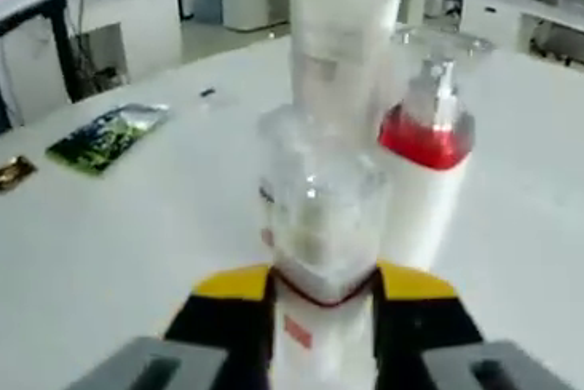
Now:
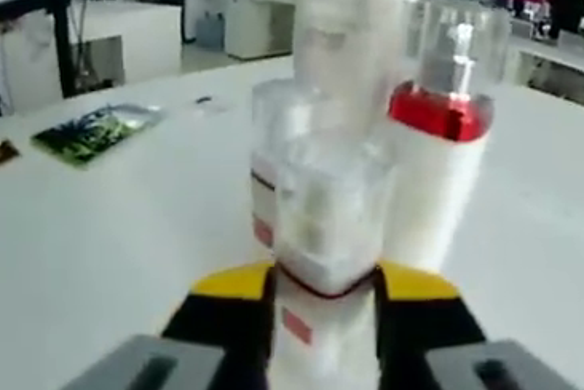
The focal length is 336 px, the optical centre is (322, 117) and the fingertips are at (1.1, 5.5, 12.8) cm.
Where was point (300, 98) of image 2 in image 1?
[297, 128]
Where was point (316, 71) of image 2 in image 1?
[311, 99]
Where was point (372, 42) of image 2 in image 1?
[363, 74]
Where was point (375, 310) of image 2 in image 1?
[373, 310]
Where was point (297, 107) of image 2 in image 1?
[294, 138]
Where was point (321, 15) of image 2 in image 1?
[314, 44]
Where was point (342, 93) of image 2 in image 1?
[336, 118]
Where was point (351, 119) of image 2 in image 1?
[347, 134]
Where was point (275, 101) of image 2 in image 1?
[274, 137]
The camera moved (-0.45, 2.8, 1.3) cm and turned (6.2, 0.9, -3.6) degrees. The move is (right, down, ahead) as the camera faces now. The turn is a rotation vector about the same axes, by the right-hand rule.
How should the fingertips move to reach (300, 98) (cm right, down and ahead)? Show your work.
In image 1: (297, 128)
Lens distortion: small
With the camera's turn undone = (297, 128) rotated by (-6.2, -0.9, 3.6) degrees = (290, 163)
Disparity in y = 163 - 98 = 65 px
Pixels from centre = 163 - 117 = 46 px
Depth = (focal length * move down - pixels from centre * move ahead) / disparity = (336 * 2.8 - 46 * 1.3) / 65 = (940.8 - 59.8) / 65 = 881 / 65 = 13.6 cm
Right of the camera = (x - centre x) * depth / focal length = (300 - 322) * 13.6 / 336 = -0.9 cm
Down from the camera = (y - centre y) * depth / focal length = (98 - 117) * 13.6 / 336 = -0.8 cm
Offset = (right, down, depth) - fingertips = (-0.9, -0.8, 13.6) - (1.1, 5.5, 12.8) = (-2.0, -6.3, 0.8) cm
Between the fingers? no
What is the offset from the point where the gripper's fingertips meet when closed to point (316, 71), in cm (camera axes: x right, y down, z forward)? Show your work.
In image 1: (311, 99)
Lens distortion: small
With the camera's turn undone = (311, 99) rotated by (-6.2, -0.9, 3.6) degrees = (306, 135)
Disparity in y = 135 - 71 = 64 px
Pixels from centre = 135 - 117 = 18 px
Depth = (focal length * move down - pixels from centre * move ahead) / disparity = (336 * 2.8 - 18 * 1.3) / 64 = (940.8 - 23.4) / 64 = 917.4 / 64 = 14.3 cm
Right of the camera = (x - centre x) * depth / focal length = (316 - 322) * 14.3 / 336 = -0.3 cm
Down from the camera = (y - centre y) * depth / focal length = (71 - 117) * 14.3 / 336 = -2.0 cm
Offset = (right, down, depth) - fingertips = (-0.3, -2.0, 14.3) - (1.1, 5.5, 12.8) = (-1.4, -7.5, 1.5) cm
Between the fingers? no
